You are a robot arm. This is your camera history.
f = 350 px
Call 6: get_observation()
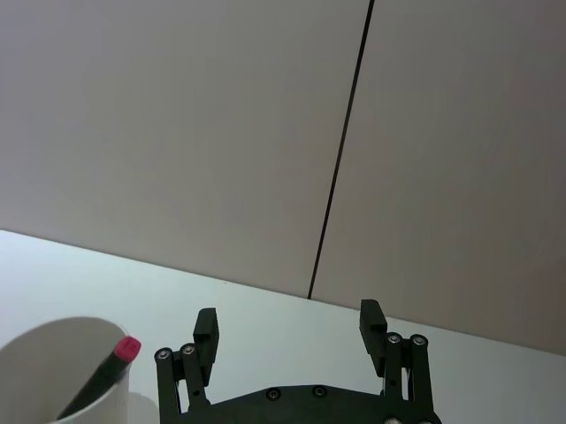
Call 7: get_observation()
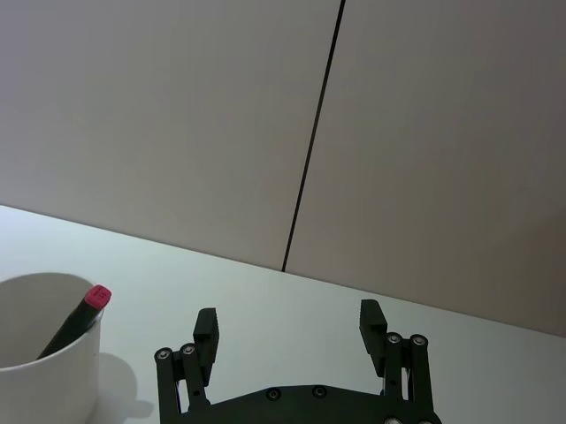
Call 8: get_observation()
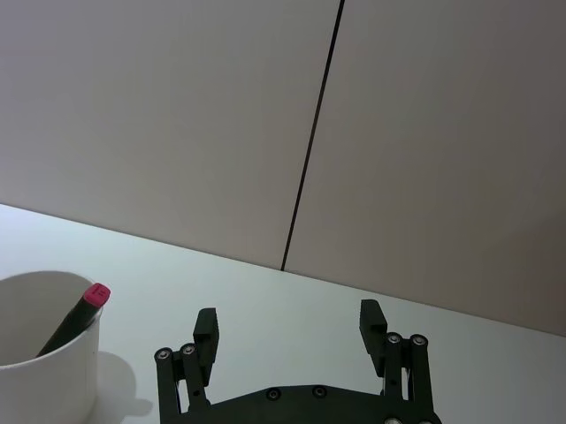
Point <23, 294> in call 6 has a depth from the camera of eighteen inches.
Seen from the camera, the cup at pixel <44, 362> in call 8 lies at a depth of eight inches.
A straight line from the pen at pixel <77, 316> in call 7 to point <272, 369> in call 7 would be eight inches long.
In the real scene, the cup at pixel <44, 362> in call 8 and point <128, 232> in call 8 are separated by twelve inches, point to point.
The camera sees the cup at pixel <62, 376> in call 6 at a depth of twelve inches.
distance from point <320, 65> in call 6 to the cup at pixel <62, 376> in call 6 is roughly sixteen inches
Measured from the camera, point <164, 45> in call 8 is fifteen inches away.
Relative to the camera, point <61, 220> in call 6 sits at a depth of twenty-two inches.
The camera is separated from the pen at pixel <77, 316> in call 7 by eight inches.
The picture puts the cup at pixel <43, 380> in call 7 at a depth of eight inches.
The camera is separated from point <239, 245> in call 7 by nineteen inches.
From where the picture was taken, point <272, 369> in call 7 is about fourteen inches away.
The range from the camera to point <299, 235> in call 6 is nineteen inches.
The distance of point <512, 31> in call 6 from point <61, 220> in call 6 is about twenty-five inches.
